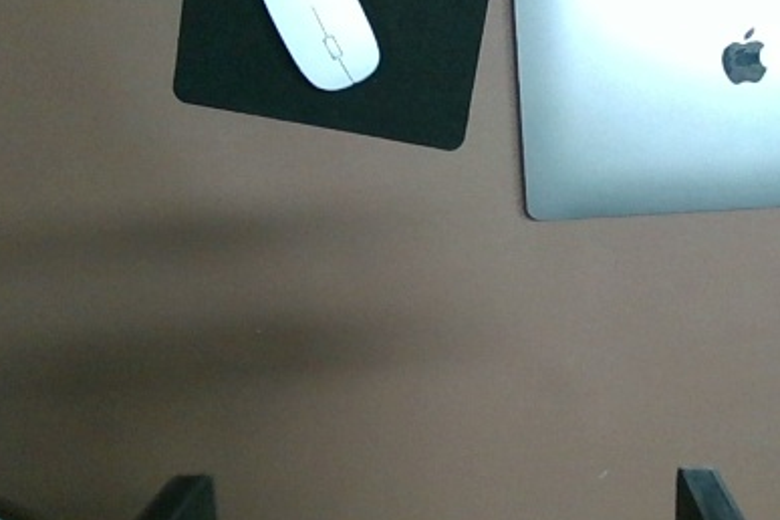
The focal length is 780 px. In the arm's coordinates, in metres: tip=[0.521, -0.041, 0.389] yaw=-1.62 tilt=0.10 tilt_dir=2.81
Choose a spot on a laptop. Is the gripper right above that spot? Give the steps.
Laptop: at (756, 49)
Going straight down, the gripper lands at: (501, 179)
Gap right in the picture: about 0.176 m
Gap up in the picture: about 0.087 m
Picture right, in the arm's axes = (cos(yaw), sin(yaw)) = (cos(-1.62), sin(-1.62)) = (-0.049, -0.999)
Picture up, in the arm's axes = (-sin(yaw), cos(yaw)) = (0.999, -0.049)
Move = gap right * picture right + gap up * picture up = 0.176 * (-0.049, -0.999) + 0.087 * (0.999, -0.049) = (0.078, -0.180) m
New position = tip + move = (0.521, -0.041) + (0.078, -0.180) = (0.599, -0.221) m
Distance to move = sqrt(0.078^2 + (-0.180)^2) = 0.196 m
Lined up (within 0.02 m)? 0.196 >= 0.02, so no
